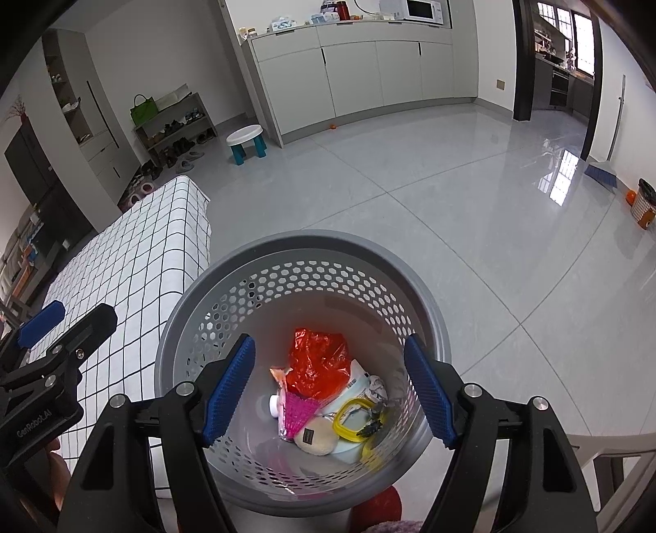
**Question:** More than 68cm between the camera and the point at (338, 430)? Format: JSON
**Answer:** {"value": false}

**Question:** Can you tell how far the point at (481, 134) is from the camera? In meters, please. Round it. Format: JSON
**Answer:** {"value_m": 1.30}

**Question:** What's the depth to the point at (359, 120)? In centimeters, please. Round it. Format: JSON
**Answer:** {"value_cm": 161}

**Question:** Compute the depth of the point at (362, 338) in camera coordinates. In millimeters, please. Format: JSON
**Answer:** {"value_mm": 351}

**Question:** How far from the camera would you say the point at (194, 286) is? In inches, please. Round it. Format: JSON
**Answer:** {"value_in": 10}

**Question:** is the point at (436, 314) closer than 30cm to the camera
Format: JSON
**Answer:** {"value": true}

